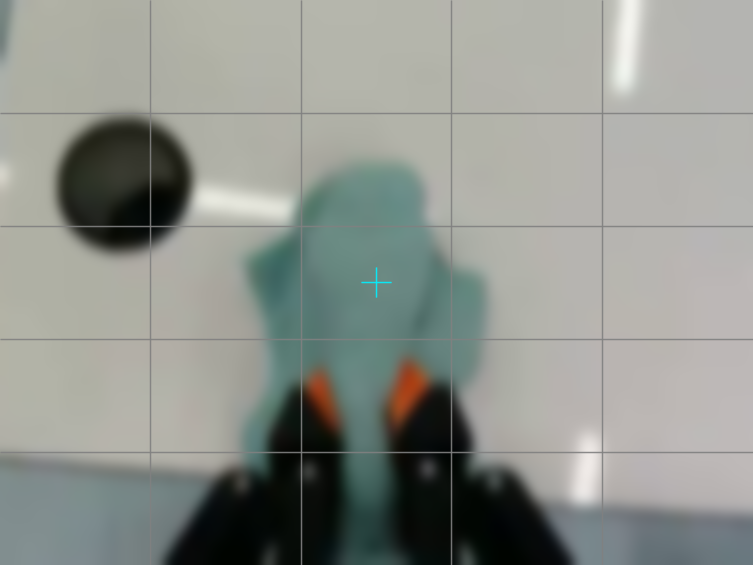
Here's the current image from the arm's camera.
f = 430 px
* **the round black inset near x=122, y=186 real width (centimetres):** 9.0
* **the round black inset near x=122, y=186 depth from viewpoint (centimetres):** 28.0
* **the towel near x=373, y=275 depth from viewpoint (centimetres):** 15.0
